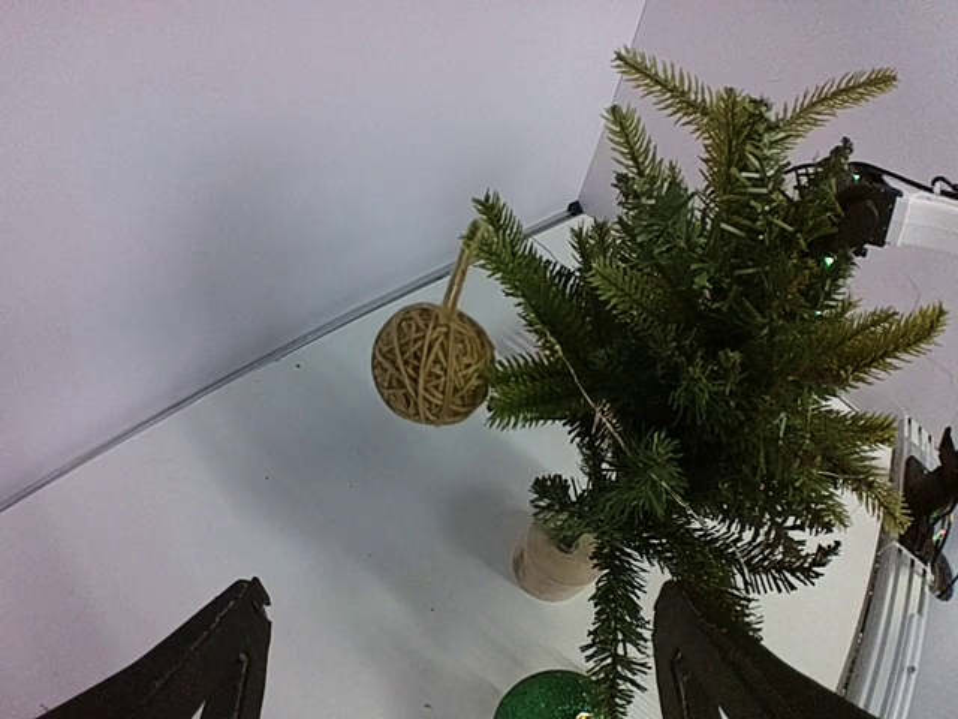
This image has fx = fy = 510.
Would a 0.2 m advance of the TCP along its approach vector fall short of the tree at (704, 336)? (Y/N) N
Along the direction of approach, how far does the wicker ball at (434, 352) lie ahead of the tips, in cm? About 13 cm.
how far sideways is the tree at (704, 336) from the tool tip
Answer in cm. My estimate is 9 cm to the right.
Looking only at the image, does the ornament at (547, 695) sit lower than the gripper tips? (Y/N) Y.
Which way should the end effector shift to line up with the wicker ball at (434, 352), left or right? Easy: left.
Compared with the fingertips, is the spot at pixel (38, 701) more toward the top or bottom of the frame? The spot at pixel (38, 701) is closer to the bottom edge than the fingertips.
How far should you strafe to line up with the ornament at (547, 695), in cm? Approximately 5 cm to the right.
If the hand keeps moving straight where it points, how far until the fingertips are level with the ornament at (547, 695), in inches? Around 3 in forward.
